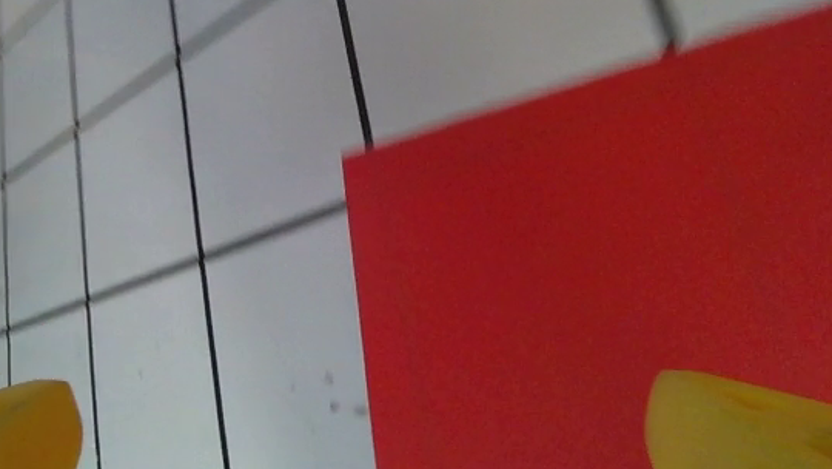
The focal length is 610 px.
1. What forward distance along the gripper's pointing direction separates the fingertips from the red sheet at pixel (593,317)? In inches, please.
2.5 inches
2. teleop check: sideways distance from claw to the red sheet at pixel (593,317)? In inches, please.
right by 2.5 inches
